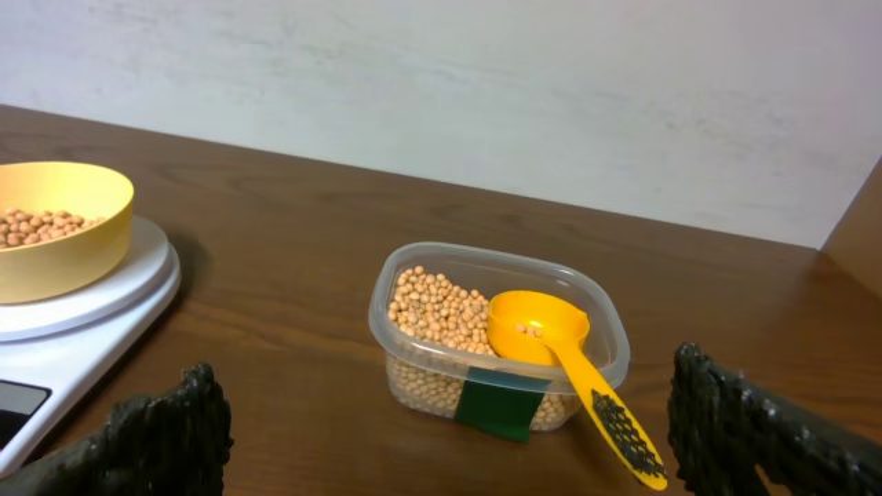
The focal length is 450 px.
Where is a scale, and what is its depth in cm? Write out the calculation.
Location: (69, 332)
Edge pixels: (26, 303), (103, 374)
Span in the image = sqrt((103 - 26)^2 + (374 - 303)^2) = 105 px
Actual span: about 6.1 cm
Depth = focal length * actual span / span in the image = 450 * 6.1 / 105 = 26.1 cm
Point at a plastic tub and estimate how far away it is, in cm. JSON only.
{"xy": [430, 369], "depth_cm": 24.3}
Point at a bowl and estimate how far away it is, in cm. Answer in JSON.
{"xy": [50, 267], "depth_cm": 25.2}
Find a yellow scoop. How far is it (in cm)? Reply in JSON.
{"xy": [538, 317], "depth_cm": 30.8}
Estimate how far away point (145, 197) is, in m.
0.460
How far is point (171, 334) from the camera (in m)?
0.313
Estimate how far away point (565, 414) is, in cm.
27.6
